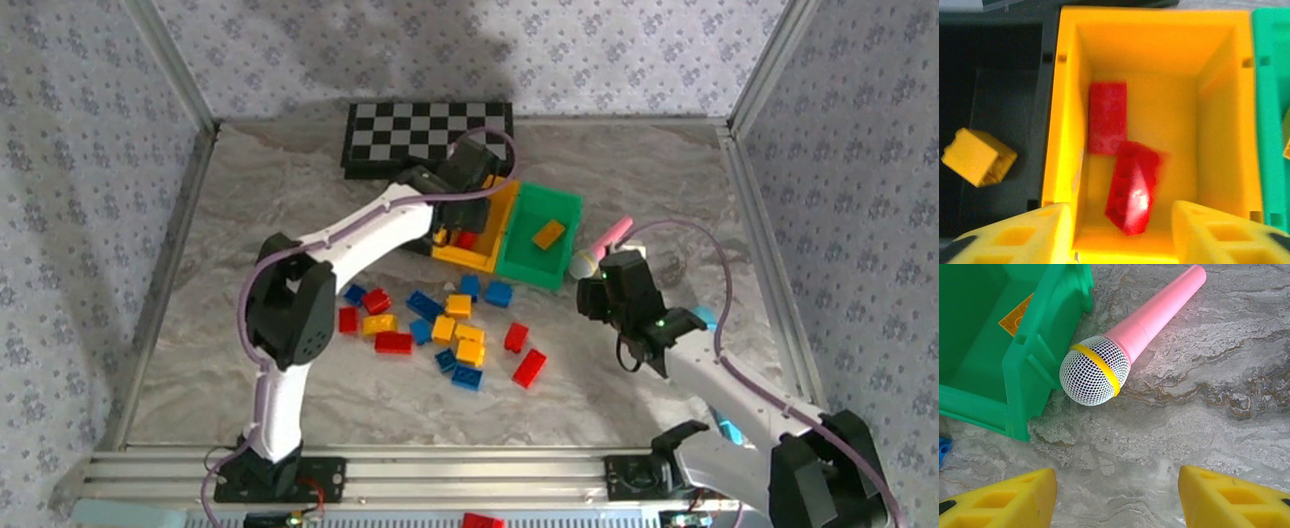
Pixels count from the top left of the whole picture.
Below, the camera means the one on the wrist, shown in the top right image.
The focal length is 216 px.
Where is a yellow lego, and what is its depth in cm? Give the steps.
Position in the image: (978, 157)
Opposite edges: (953, 140), (1004, 176)
Size in the image = √((1004 − 953)² + (176 − 140)²) = 62 px
True size ≈ 5.1 cm
Depth = focal length × true size / size in the image = 216 × 5.1 / 62 = 17.8 cm
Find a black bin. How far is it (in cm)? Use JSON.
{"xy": [999, 99], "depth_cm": 21.3}
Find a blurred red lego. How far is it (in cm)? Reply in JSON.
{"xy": [1132, 187], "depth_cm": 14.8}
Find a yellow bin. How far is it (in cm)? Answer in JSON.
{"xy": [1066, 137], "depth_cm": 13.5}
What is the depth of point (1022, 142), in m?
0.21
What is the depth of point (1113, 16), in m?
0.14
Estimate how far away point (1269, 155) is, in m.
0.12
